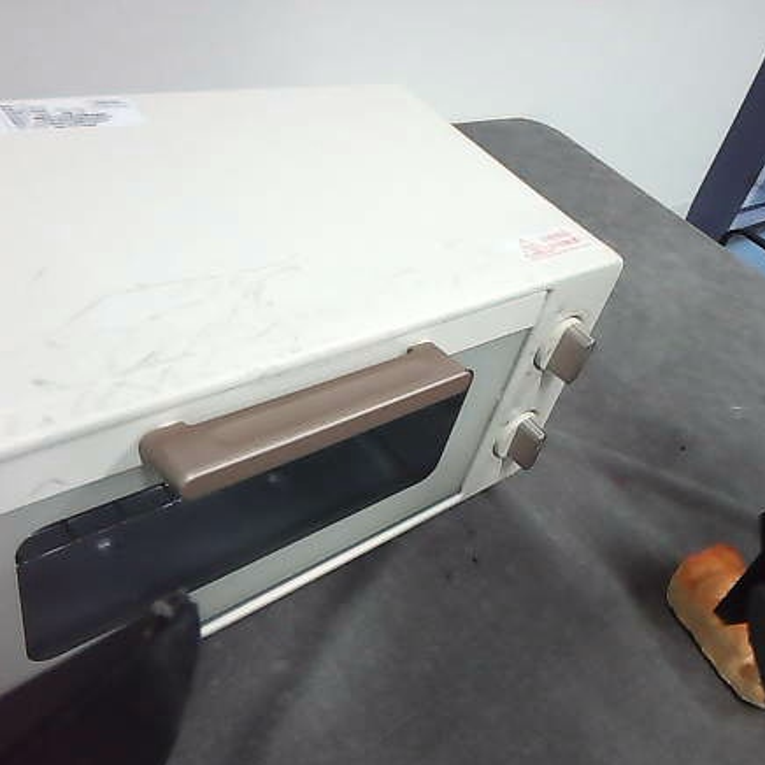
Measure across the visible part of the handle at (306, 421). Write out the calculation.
Actual size ≈ 2.5 cm
Edges: (297, 391), (317, 452)
Size in pixels = √((317 - 297)² + (452 - 391)²) = 64 px
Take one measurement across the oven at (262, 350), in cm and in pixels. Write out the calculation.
Actual size ≈ 28.5 cm
Edges: (262, 92), (262, 606)
Size in pixels = 606 - 92 = 514 px
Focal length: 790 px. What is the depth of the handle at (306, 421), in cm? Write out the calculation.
Depth = focal length × actual size / size in pixels = 790 × 2.5 / 64 = 30.9 cm
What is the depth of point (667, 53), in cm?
127.5
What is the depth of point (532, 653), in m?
0.48
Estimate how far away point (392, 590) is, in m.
0.49
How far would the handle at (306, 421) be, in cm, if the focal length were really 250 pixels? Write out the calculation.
Depth = focal length × actual size / size in pixels = 250 × 2.5 / 64 = 9.8 cm
